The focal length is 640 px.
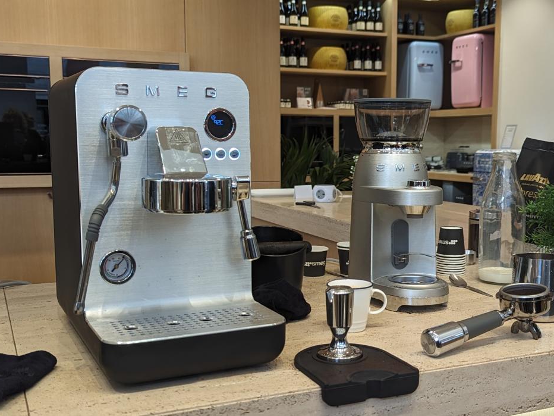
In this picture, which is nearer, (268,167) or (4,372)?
(4,372)

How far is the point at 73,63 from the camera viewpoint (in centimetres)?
313

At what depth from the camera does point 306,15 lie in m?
4.95

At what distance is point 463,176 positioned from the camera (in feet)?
16.7

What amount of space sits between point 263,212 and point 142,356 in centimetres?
218

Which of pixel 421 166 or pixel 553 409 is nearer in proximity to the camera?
pixel 553 409

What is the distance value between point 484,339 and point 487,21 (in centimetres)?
461

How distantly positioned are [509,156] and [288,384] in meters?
0.85

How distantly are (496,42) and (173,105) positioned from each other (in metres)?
4.57

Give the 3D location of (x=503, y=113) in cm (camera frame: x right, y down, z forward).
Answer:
(175, -73, 489)

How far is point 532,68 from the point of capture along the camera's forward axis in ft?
15.2

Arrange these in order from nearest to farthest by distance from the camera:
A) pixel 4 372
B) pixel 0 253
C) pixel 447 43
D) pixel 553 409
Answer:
pixel 4 372 < pixel 553 409 < pixel 0 253 < pixel 447 43

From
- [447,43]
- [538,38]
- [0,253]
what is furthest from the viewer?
[447,43]

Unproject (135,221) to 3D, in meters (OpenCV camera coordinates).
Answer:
(-0.19, 0.02, 0.88)

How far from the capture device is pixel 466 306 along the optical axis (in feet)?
3.80

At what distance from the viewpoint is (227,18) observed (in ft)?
11.7

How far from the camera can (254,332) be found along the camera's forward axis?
2.68ft

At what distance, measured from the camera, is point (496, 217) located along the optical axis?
4.63 feet

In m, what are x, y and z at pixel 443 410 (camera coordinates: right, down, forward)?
(0.23, 0.28, 0.87)

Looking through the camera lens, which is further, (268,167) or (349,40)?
(349,40)

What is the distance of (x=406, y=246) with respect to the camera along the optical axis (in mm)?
1205

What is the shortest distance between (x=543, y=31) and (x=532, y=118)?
2.03ft

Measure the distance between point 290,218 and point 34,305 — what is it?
1.55 meters
